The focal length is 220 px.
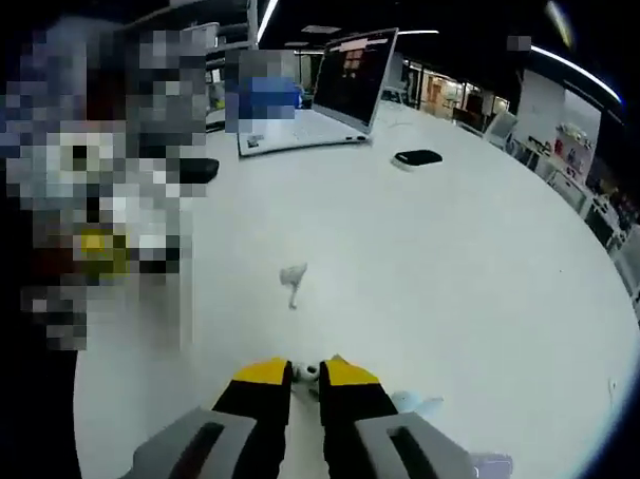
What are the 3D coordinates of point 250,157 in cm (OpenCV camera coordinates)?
(-11.8, -14.4, 35.7)

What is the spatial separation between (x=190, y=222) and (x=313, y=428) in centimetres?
23.5

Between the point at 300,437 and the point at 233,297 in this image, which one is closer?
the point at 300,437

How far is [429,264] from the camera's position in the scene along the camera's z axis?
0.182m

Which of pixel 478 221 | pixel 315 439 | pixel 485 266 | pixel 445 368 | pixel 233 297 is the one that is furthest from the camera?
pixel 478 221

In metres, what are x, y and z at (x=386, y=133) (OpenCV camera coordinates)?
(0.166, -0.267, 0.496)

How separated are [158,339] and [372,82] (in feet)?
1.652

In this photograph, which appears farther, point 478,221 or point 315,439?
point 478,221

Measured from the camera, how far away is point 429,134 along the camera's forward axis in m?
0.555

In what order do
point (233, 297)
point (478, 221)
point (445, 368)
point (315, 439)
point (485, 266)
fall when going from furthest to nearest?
point (478, 221) > point (485, 266) > point (233, 297) > point (445, 368) > point (315, 439)

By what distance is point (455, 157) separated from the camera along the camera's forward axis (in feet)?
1.381

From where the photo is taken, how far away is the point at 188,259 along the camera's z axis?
0.598 ft

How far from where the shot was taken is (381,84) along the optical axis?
1.090 ft

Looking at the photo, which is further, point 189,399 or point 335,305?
point 335,305

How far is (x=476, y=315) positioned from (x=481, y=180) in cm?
32.4

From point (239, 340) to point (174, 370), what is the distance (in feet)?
0.177

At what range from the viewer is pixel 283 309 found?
0.149 m

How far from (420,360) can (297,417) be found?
0.085 metres

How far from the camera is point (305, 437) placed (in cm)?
8.5

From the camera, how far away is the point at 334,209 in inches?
9.38

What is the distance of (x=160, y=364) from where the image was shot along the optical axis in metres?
0.107

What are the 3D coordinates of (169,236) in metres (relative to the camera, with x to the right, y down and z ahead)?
(-0.078, -0.003, 0.097)

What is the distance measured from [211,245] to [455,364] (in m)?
0.228
